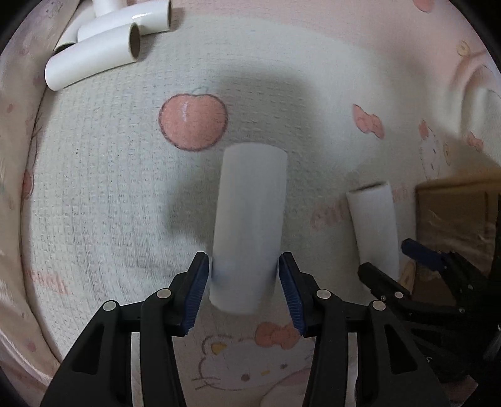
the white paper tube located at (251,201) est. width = 4 centimetres
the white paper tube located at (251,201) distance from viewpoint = 10 centimetres
